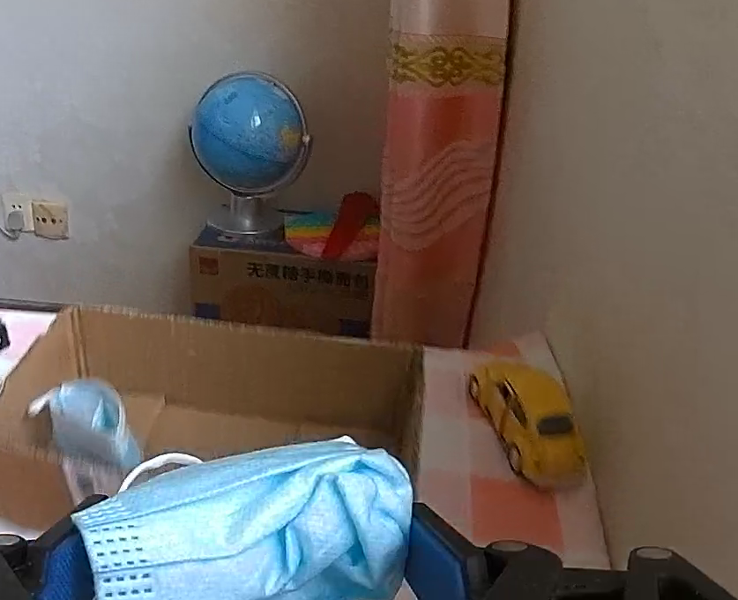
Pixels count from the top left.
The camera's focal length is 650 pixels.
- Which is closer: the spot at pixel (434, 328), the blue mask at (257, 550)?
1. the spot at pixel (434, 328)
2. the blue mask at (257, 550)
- 2. the blue mask at (257, 550)
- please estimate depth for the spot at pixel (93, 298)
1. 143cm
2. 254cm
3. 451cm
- 1. 143cm
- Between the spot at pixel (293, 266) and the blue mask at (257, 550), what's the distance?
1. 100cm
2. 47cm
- 1. 100cm
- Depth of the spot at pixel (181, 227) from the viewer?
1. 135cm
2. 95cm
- 1. 135cm
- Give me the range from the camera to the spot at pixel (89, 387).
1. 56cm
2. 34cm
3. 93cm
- 2. 34cm
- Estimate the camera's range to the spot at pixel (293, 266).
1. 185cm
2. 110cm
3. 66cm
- 2. 110cm
